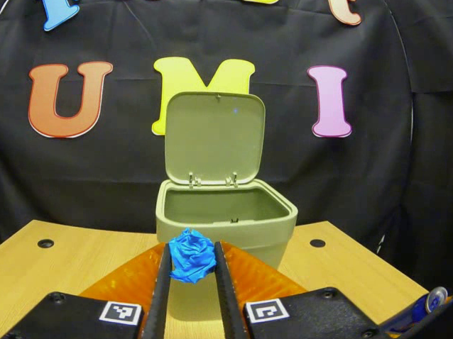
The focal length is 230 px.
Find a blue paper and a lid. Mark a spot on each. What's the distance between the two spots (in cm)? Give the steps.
Blue paper: at (188, 247), depth ≈ 13.0 cm
Lid: at (214, 119), depth ≈ 42.0 cm
Gap in the image plane ≈ 14.2 cm
Depth gap = 42.0 − 13.0 = 29.0 cm
Total distance = √(gap in the image plane² + depth gap²) = √(14.2² + 29.0²) = 32.3 cm
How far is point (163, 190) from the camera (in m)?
0.393
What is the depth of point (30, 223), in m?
0.651
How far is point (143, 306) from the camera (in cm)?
6.6
